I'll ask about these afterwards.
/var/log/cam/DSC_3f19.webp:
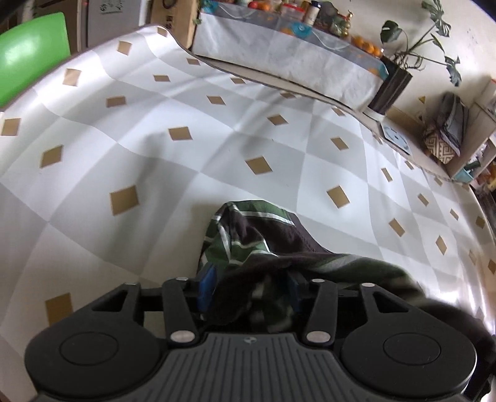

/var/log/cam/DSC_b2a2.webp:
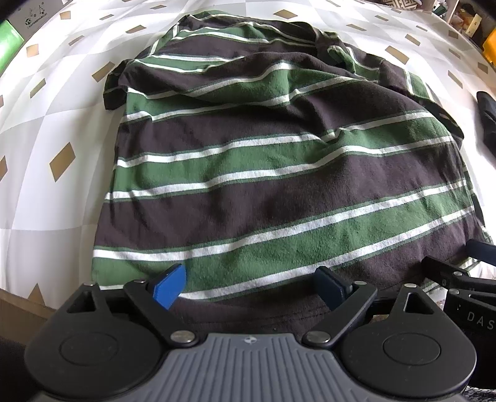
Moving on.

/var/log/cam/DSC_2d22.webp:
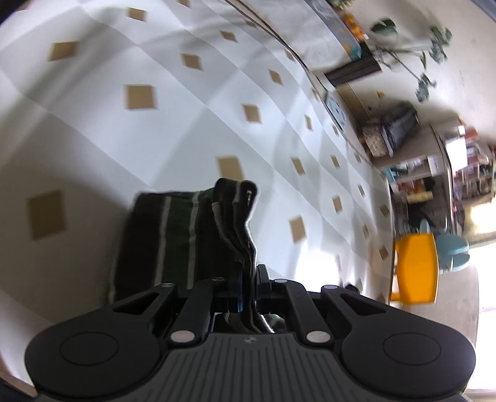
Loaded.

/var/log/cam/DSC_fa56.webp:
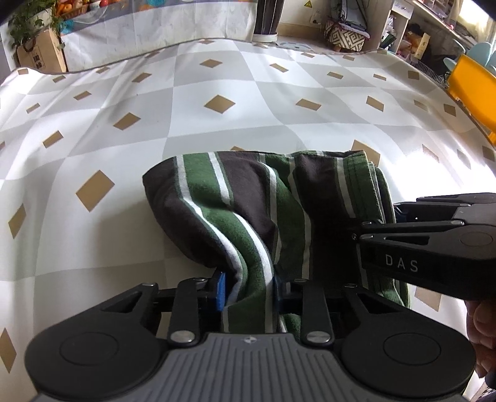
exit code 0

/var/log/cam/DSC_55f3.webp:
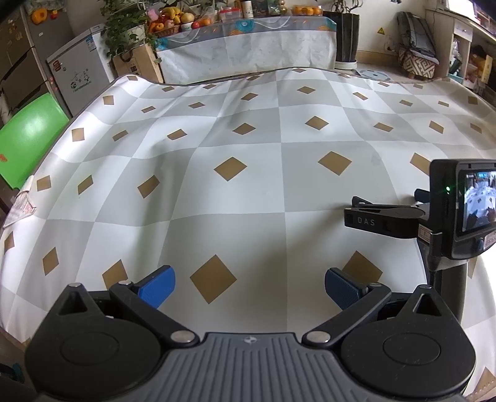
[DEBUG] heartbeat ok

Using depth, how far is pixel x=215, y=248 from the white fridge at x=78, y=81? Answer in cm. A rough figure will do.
The distance separating pixel x=215, y=248 and the white fridge at x=78, y=81 is roughly 186 cm.
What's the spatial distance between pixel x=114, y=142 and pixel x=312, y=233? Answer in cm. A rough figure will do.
Pixel x=114, y=142 and pixel x=312, y=233 sit about 54 cm from each other.
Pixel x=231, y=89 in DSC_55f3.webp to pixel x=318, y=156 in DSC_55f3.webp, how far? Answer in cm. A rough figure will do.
Pixel x=318, y=156 in DSC_55f3.webp lies at a distance from pixel x=231, y=89 in DSC_55f3.webp of about 51 cm.
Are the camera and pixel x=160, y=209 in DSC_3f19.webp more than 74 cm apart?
No.
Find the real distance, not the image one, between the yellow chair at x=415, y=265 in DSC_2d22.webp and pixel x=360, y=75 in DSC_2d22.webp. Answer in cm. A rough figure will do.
A string stretched from the yellow chair at x=415, y=265 in DSC_2d22.webp to pixel x=360, y=75 in DSC_2d22.webp would measure 132 cm.
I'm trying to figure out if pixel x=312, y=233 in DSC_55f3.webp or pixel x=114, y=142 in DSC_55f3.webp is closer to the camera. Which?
Pixel x=312, y=233 in DSC_55f3.webp and pixel x=114, y=142 in DSC_55f3.webp differ in depth, and the closer of them is pixel x=312, y=233 in DSC_55f3.webp.
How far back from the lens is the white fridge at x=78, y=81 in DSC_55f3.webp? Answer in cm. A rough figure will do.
The white fridge at x=78, y=81 in DSC_55f3.webp sits 116 cm from the camera.
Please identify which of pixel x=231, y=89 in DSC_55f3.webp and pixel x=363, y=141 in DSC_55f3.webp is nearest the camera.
Between pixel x=231, y=89 in DSC_55f3.webp and pixel x=363, y=141 in DSC_55f3.webp, the one more in the foreground is pixel x=363, y=141 in DSC_55f3.webp.
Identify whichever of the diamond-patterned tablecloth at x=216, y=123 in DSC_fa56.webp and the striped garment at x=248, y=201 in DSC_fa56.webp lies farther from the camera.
Of the two, the diamond-patterned tablecloth at x=216, y=123 in DSC_fa56.webp and the striped garment at x=248, y=201 in DSC_fa56.webp, the farther is the diamond-patterned tablecloth.
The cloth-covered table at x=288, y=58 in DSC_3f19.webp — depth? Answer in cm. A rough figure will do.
The scene depth at the cloth-covered table at x=288, y=58 in DSC_3f19.webp is 118 cm.
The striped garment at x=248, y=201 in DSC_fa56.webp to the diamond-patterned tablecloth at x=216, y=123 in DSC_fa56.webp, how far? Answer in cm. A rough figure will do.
Taking depth into account, the striped garment at x=248, y=201 in DSC_fa56.webp and the diamond-patterned tablecloth at x=216, y=123 in DSC_fa56.webp are 22 cm apart.
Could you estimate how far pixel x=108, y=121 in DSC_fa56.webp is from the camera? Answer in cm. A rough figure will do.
Pixel x=108, y=121 in DSC_fa56.webp sits 35 cm from the camera.
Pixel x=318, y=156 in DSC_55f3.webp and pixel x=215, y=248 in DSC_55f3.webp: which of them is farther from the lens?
From the camera's viewpoint, the farther of pixel x=318, y=156 in DSC_55f3.webp and pixel x=215, y=248 in DSC_55f3.webp is pixel x=318, y=156 in DSC_55f3.webp.
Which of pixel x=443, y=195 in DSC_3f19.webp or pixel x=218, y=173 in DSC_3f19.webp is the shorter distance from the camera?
Pixel x=443, y=195 in DSC_3f19.webp and pixel x=218, y=173 in DSC_3f19.webp differ in depth, and the closer of them is pixel x=218, y=173 in DSC_3f19.webp.
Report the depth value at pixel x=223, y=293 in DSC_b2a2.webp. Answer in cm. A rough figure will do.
From where the picture was taken, pixel x=223, y=293 in DSC_b2a2.webp is about 15 cm away.
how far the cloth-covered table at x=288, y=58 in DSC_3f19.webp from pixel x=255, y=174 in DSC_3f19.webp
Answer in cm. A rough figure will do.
Between the cloth-covered table at x=288, y=58 in DSC_3f19.webp and pixel x=255, y=174 in DSC_3f19.webp, the distance is 119 cm.
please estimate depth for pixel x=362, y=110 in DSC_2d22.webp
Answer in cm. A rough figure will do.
Pixel x=362, y=110 in DSC_2d22.webp lies at roughly 176 cm from the camera.
